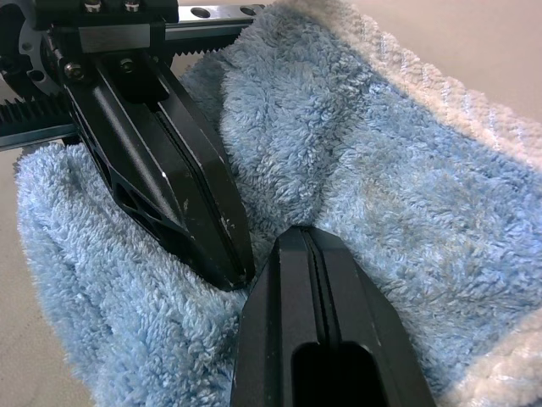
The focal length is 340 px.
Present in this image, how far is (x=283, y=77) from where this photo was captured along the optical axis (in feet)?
0.33

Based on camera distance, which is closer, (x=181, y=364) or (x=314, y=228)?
(x=181, y=364)

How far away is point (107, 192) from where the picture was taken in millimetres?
93

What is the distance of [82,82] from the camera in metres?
0.09

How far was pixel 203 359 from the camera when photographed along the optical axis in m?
0.07

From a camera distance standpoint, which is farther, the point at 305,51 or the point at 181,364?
the point at 305,51

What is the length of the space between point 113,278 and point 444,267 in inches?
3.09

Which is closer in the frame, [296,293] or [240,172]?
[296,293]

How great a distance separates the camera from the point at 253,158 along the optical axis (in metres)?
0.09

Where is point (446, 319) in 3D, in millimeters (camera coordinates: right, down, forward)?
(41, 26, 75)

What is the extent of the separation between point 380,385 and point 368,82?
0.08m

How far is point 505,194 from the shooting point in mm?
79

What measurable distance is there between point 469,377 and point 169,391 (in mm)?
61

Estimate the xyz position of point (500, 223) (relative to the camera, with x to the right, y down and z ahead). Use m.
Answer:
(0.055, 0.005, 0.078)

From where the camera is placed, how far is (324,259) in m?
0.07

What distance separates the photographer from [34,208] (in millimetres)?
91

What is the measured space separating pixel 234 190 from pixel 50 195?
0.166ft

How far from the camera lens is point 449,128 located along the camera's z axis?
0.09 metres

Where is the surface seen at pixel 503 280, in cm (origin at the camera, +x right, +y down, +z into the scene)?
(5.1, 1.7, 7.2)

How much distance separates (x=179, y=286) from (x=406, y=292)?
53mm

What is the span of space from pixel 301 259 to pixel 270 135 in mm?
39
